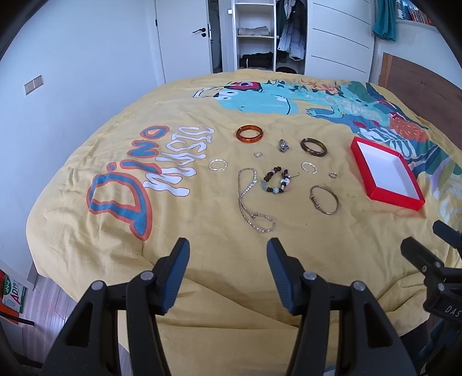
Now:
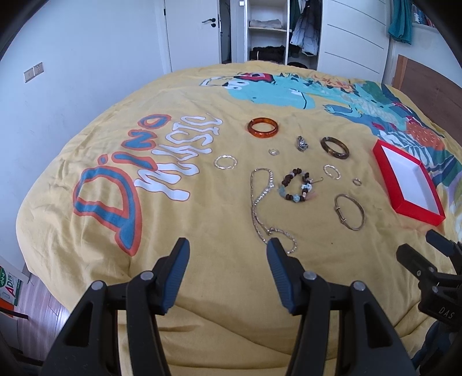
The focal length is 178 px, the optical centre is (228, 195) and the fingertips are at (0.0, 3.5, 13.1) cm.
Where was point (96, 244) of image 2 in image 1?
[113, 234]
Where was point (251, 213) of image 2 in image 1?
[238, 203]
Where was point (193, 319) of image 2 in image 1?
[193, 285]
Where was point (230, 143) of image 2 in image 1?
[221, 148]
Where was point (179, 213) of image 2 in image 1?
[182, 206]
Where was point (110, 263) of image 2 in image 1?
[127, 246]
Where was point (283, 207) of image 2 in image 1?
[265, 198]
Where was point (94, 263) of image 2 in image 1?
[112, 248]
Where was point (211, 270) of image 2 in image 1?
[208, 247]
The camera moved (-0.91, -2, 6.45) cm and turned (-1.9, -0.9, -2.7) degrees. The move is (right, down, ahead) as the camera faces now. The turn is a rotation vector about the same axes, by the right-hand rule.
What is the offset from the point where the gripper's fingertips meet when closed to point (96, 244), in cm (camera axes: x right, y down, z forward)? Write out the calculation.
In image 1: (113, 234)
Lens distortion: too large to triangulate
Depth: about 18.9 cm
Right of the camera: about -18.4 cm
Down from the camera: about 6.9 cm
From the fingertips = (right, down, depth) - fingertips = (-18.4, 6.9, 18.9) - (0.0, 3.5, 13.1) = (-18.4, 3.4, 5.8) cm
Would closing now pinch that exact spot? no
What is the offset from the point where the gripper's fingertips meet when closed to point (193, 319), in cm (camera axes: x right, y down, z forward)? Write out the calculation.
In image 1: (193, 285)
Lens distortion: too large to triangulate
Depth: about 14.4 cm
Right of the camera: about -3.5 cm
Down from the camera: about 12.4 cm
From the fingertips = (right, down, depth) - fingertips = (-3.5, 12.4, 14.4) - (0.0, 3.5, 13.1) = (-3.5, 8.9, 1.3) cm
Would closing now pinch that exact spot? no
